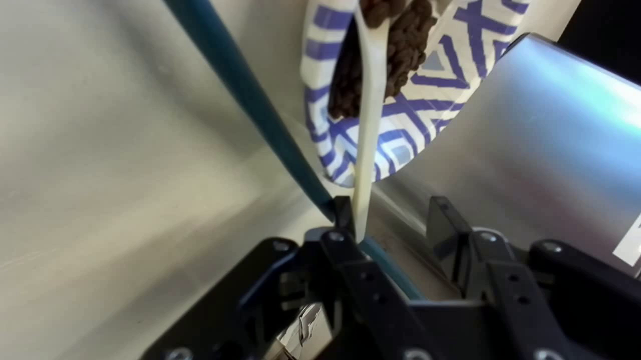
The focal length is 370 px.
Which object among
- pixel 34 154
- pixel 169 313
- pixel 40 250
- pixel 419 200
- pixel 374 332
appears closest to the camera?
pixel 374 332

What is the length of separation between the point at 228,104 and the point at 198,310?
75 mm

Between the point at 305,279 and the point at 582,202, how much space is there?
214 millimetres

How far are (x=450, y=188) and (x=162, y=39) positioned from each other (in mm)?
207

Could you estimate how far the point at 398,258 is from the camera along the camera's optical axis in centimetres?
29.3

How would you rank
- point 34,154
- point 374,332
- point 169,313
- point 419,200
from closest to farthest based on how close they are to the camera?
point 374,332 → point 34,154 → point 169,313 → point 419,200

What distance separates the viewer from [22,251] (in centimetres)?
11.3

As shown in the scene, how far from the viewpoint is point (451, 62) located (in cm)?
20.0

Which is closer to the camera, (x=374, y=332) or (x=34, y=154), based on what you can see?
(x=374, y=332)

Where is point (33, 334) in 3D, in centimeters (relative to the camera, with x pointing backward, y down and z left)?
(-13.9, 5.8, 10.9)

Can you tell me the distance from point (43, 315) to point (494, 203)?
0.25 meters

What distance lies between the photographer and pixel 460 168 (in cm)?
26.0

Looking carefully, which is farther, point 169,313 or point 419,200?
point 419,200

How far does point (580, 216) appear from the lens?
234 mm

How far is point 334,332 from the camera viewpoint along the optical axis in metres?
0.11

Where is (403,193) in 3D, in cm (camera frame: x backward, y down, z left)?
(-26.2, 0.8, -5.8)

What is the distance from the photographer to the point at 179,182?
14.2 centimetres

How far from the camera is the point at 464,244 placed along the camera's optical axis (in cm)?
13.2

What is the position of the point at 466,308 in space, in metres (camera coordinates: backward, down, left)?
(-0.095, 0.033, -0.037)

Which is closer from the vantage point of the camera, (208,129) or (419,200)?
(208,129)

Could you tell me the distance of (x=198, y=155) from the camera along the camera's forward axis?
5.53 inches

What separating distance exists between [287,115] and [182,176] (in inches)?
2.09

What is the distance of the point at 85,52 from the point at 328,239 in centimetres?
8.7
